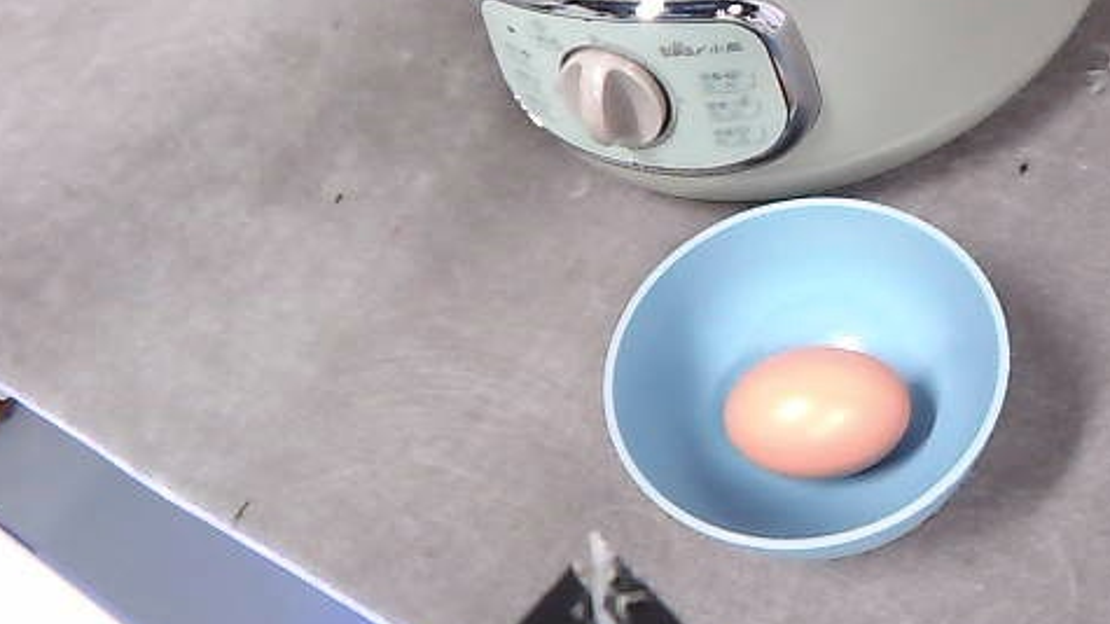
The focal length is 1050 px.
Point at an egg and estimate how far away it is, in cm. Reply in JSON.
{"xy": [819, 410], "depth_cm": 32.7}
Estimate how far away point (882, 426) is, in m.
0.325
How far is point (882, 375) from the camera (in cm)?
33.0
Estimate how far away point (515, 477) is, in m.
0.394
